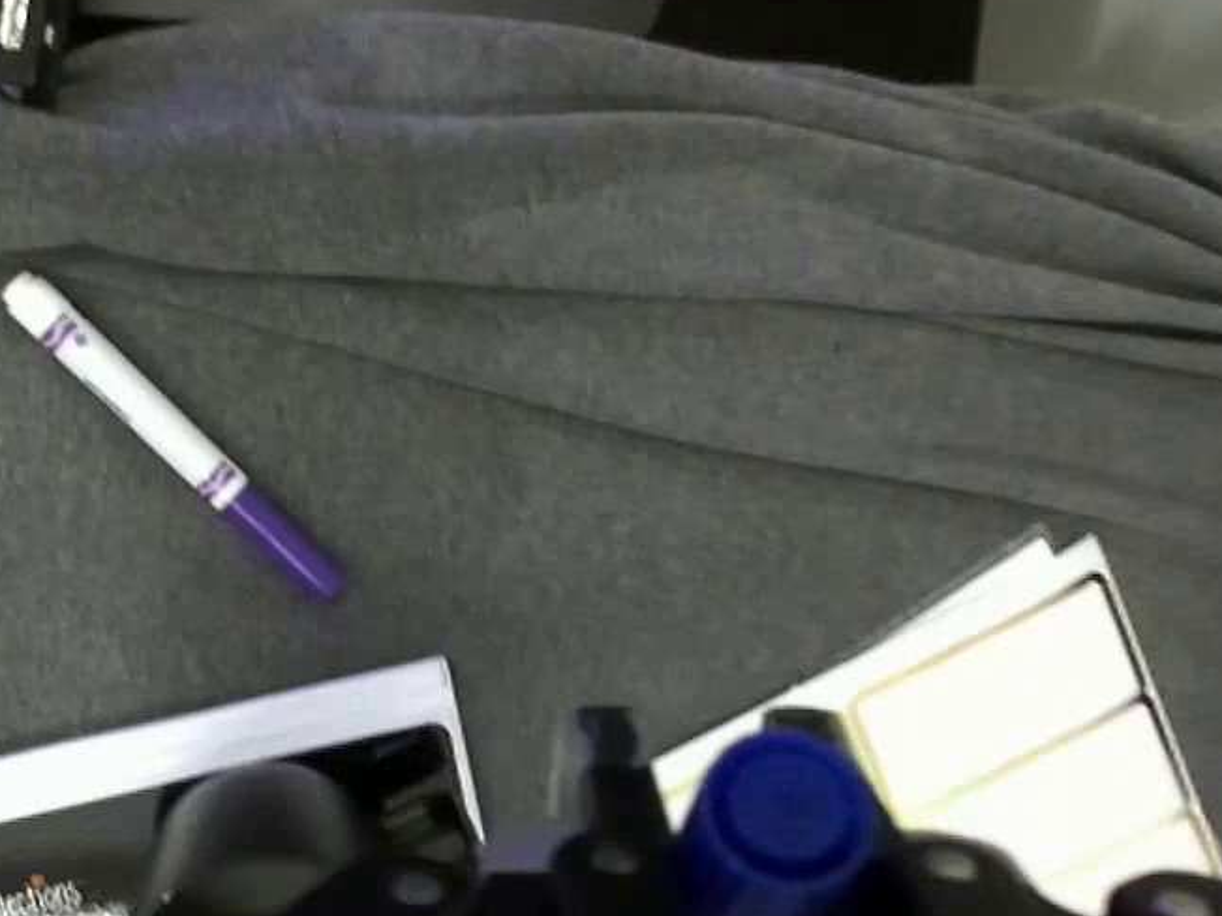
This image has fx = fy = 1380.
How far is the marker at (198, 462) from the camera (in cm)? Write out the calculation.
Actual size: about 13.7 cm
Edges: (11, 280), (334, 595)
Apparent size = sqrt((334 - 11)^2 + (595 - 280)^2) = 451 px
Distance from the camera = focal length * actual size / apparent size = 1380 * 13.7 / 451 = 41.9 cm
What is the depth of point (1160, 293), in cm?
45.3
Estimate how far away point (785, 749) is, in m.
0.143
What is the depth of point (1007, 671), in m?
0.481
